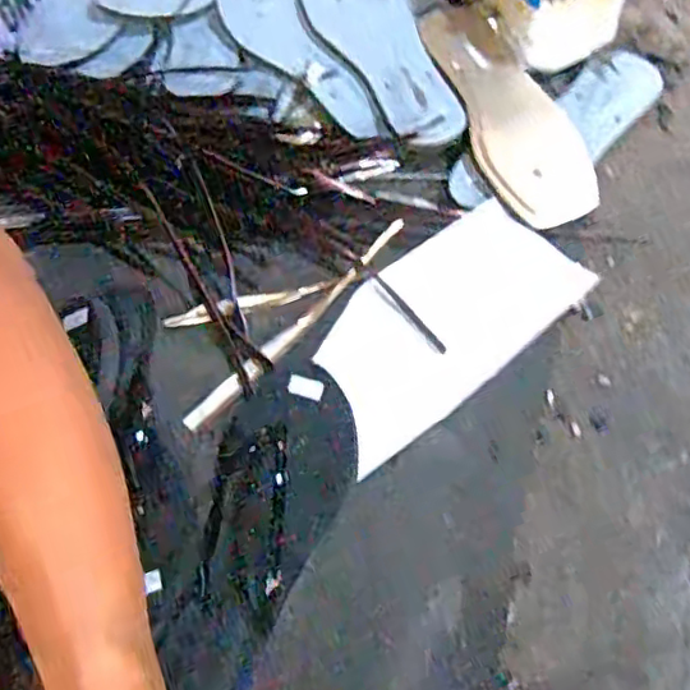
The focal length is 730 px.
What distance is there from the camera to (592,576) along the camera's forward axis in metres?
0.512

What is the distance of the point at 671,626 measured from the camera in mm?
497

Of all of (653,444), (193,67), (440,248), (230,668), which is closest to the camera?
(230,668)

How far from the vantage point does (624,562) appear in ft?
1.690

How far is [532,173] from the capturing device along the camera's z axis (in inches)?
25.14

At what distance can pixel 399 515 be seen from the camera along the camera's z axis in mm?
520

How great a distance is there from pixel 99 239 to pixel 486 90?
377 millimetres

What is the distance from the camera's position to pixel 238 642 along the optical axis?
487 mm

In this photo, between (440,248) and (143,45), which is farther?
(143,45)

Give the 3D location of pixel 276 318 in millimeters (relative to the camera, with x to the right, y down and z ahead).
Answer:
(-55, -22, 588)

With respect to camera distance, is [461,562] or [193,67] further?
[193,67]

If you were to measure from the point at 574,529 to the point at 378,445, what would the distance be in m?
0.146

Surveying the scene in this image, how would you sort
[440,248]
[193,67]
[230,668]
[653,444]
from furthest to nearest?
[193,67] → [440,248] → [653,444] → [230,668]

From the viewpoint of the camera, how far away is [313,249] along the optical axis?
645 mm

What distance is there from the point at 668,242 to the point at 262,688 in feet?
1.505

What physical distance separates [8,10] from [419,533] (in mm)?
617

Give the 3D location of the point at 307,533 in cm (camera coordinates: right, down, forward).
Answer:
(-2.6, 12.6, 51.2)

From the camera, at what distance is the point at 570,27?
2.188 feet

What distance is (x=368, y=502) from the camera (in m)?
0.520

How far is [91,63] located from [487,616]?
1.998 feet

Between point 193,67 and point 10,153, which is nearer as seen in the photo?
point 10,153

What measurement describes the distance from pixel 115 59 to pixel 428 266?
1.269 ft

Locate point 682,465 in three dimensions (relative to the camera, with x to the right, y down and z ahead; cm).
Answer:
(24.4, 8.5, 54.3)
